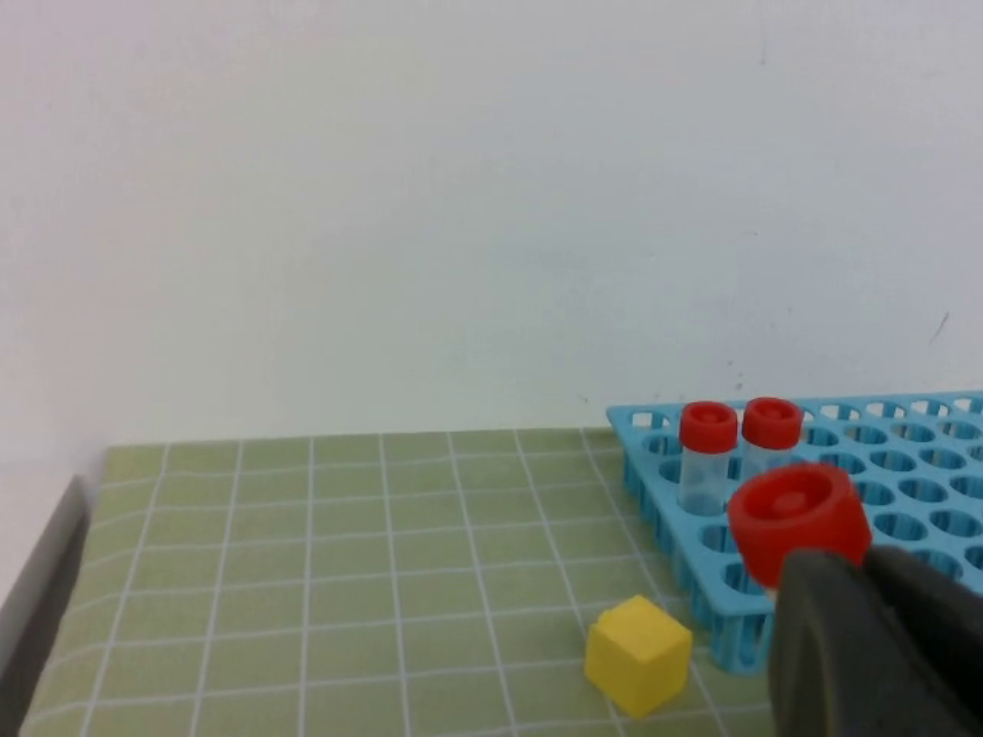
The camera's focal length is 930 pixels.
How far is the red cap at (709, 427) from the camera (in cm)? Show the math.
Real size ≈ 2.9 cm
Edge pixels: (681, 427), (736, 427)
Apparent size = 736 - 681 = 55 px
Depth = focal length × real size / apparent size = 930 × 2.9 / 55 = 49.0 cm
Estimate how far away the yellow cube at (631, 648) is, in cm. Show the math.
Real size ≈ 5.4 cm
Edge pixels: (598, 620), (681, 691)
Apparent size = √((681 - 598)² + (691 - 620)²) = 109 px
Depth = focal length × real size / apparent size = 930 × 5.4 / 109 = 46.1 cm
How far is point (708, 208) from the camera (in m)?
0.65
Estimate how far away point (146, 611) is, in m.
0.51
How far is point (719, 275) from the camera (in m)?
0.67
